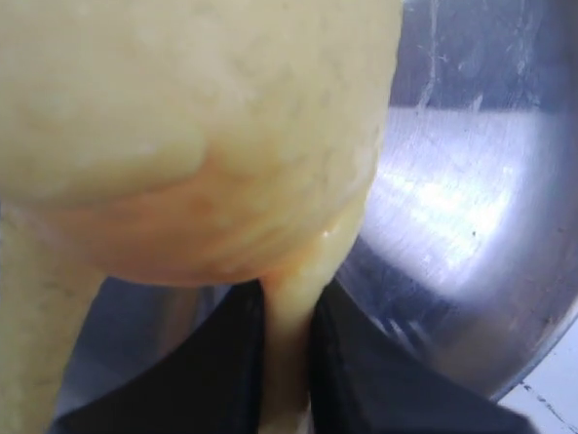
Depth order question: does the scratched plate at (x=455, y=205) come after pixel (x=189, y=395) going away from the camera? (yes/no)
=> yes
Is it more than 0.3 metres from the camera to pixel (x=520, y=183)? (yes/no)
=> no
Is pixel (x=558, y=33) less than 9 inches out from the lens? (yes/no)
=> yes
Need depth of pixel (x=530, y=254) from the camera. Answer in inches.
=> about 6.3 inches
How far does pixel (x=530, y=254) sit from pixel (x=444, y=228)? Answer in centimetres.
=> about 2.7 centimetres
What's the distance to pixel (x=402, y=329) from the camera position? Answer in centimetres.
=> about 16.6 centimetres
